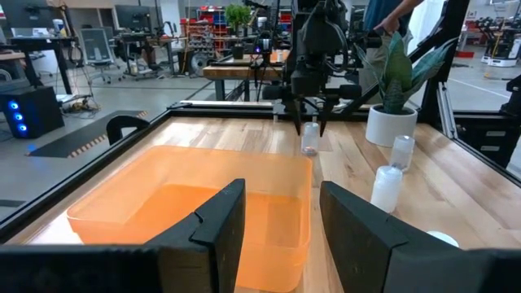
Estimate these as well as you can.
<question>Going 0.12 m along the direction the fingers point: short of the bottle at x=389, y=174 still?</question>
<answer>yes</answer>
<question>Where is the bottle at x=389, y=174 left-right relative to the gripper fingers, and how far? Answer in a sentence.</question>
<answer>The lateral move that lines the hand up with the bottle at x=389, y=174 is 0.160 m right.</answer>
